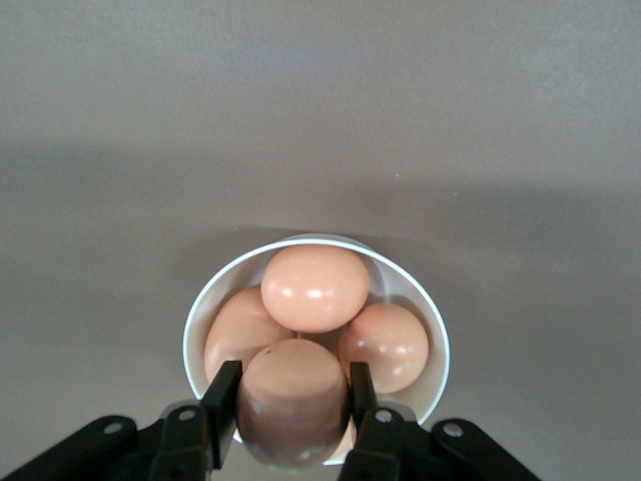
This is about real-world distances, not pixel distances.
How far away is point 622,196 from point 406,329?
12.8cm

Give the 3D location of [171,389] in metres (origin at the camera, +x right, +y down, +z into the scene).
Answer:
(-0.093, 0.091, 0.238)

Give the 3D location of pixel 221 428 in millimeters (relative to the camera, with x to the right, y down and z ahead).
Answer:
(-34, 62, 128)

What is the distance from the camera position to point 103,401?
24.4 centimetres

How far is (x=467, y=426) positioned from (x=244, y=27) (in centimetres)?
17.8

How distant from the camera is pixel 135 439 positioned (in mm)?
110

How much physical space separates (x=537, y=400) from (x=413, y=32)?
0.706 feet

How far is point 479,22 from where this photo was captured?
16.8 centimetres

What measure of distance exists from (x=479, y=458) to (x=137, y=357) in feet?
0.666

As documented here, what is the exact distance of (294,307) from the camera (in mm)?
159

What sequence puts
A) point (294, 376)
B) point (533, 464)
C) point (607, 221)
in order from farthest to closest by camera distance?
point (533, 464)
point (607, 221)
point (294, 376)

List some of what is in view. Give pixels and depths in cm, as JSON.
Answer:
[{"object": "top egg", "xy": [313, 288], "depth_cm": 15.8}]

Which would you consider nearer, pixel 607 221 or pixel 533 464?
pixel 607 221

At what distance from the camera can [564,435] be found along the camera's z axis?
23.7 cm

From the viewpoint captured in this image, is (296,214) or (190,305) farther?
(190,305)

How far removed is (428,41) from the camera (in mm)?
171

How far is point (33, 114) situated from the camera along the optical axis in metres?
0.188

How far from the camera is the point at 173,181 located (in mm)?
196
